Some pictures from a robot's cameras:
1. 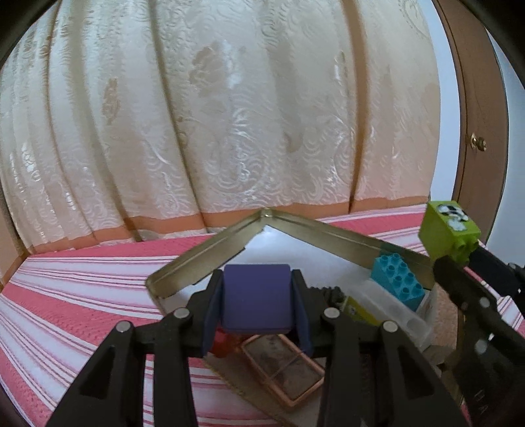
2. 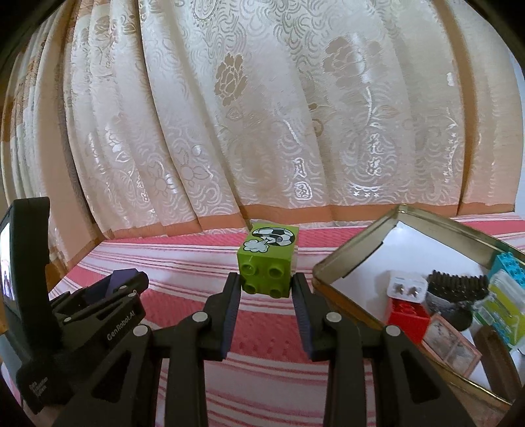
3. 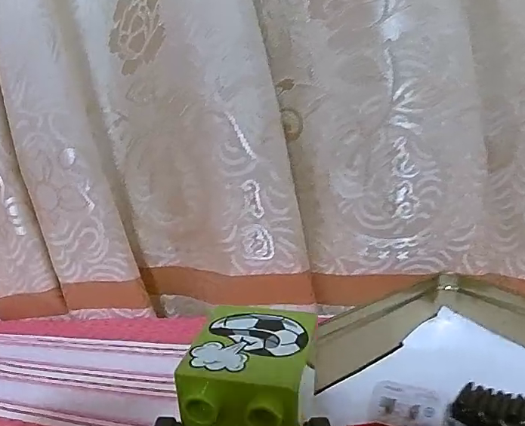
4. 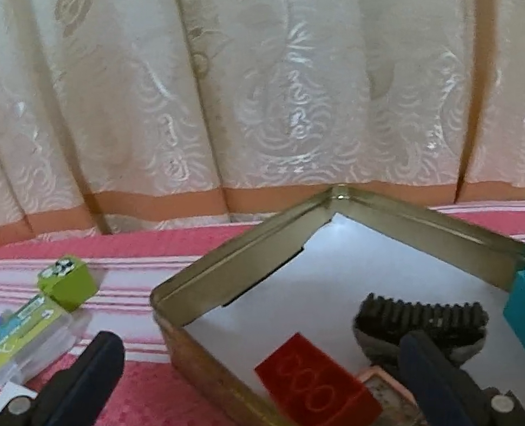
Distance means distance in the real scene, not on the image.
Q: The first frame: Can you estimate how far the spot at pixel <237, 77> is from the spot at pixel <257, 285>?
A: 263 millimetres
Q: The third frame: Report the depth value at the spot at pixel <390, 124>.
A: 347 millimetres
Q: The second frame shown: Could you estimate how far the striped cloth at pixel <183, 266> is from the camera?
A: 304 millimetres
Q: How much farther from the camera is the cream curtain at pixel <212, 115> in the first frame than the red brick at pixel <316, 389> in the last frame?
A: 131 millimetres
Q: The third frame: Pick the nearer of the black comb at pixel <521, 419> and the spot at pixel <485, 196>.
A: the black comb at pixel <521, 419>
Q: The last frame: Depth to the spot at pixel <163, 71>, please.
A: 263 millimetres
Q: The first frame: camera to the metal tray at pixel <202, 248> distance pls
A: 226 millimetres
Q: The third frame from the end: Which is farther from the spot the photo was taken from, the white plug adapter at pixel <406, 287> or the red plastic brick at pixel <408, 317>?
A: the white plug adapter
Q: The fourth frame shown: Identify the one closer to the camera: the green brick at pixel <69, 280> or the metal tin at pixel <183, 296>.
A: the metal tin
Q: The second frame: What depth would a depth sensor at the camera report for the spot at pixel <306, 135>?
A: 258 millimetres
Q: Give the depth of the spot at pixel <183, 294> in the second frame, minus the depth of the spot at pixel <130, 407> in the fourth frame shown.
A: 87 millimetres
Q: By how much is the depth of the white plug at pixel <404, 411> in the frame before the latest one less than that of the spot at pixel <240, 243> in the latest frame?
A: 30 millimetres
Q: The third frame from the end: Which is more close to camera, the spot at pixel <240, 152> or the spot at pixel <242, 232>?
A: the spot at pixel <240, 152>
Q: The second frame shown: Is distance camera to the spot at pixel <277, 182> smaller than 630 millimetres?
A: yes
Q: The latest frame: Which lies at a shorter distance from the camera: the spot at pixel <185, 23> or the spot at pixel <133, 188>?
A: the spot at pixel <185, 23>
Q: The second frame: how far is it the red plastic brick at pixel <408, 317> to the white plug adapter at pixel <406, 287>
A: 46 millimetres
